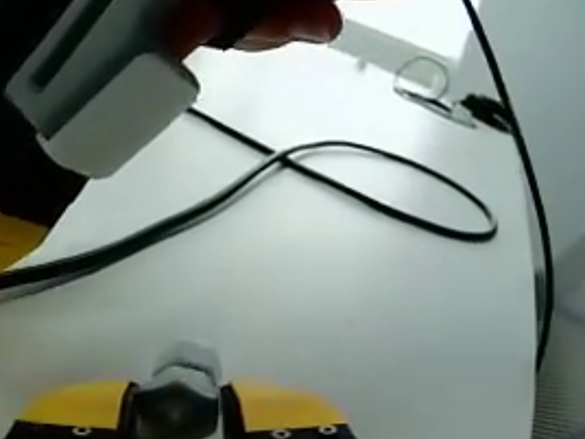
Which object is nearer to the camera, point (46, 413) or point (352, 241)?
point (46, 413)

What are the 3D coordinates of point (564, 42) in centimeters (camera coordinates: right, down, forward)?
(150.9, -85.5, 202.8)

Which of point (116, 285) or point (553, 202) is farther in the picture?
point (553, 202)

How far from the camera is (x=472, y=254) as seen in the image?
35.2 centimetres

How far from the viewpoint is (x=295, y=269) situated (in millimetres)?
238

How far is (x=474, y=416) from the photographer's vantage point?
7.20 inches

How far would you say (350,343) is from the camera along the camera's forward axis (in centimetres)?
20.0

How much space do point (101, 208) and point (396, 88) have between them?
1282 millimetres

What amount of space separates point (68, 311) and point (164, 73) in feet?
0.349

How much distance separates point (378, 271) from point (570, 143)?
2.423m

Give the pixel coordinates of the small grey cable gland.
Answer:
(175, 387)

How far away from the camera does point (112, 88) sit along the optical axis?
80 mm

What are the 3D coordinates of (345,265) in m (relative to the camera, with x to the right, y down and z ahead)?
(0.031, 0.026, 0.262)

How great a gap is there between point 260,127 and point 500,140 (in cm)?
103.6

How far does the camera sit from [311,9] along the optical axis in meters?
0.123

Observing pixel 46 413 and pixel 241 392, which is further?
pixel 241 392

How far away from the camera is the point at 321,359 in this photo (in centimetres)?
18.4

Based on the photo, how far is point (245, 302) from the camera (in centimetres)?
19.7
